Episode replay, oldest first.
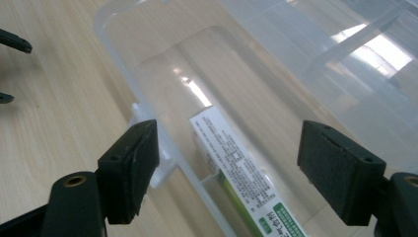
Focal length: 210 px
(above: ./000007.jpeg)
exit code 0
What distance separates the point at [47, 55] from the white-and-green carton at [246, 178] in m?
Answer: 0.363 m
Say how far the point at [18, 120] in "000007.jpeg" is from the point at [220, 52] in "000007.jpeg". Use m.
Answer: 0.306 m
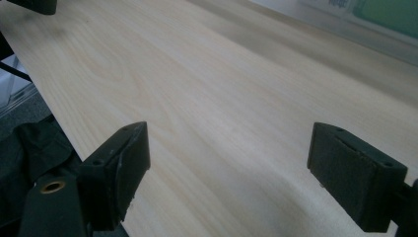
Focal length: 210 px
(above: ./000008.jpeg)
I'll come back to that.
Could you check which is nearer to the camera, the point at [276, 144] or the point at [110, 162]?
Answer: The point at [110, 162]
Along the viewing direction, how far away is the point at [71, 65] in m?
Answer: 0.219 m
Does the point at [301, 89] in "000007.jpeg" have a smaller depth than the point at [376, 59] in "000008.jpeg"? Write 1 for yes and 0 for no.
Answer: 0
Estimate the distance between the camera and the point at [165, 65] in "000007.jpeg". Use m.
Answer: 0.325 m
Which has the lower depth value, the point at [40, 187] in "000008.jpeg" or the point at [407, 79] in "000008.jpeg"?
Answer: The point at [40, 187] in "000008.jpeg"
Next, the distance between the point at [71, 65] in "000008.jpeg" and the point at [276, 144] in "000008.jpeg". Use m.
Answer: 0.214 m
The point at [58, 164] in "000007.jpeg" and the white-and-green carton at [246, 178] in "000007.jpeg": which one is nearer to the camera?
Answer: The white-and-green carton at [246, 178] in "000007.jpeg"
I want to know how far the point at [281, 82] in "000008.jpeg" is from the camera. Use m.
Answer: 0.168 m
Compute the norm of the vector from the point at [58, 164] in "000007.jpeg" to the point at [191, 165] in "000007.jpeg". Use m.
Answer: 0.172 m
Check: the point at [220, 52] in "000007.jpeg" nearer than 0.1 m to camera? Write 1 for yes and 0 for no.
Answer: 0
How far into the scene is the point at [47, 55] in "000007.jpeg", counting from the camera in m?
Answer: 0.337 m
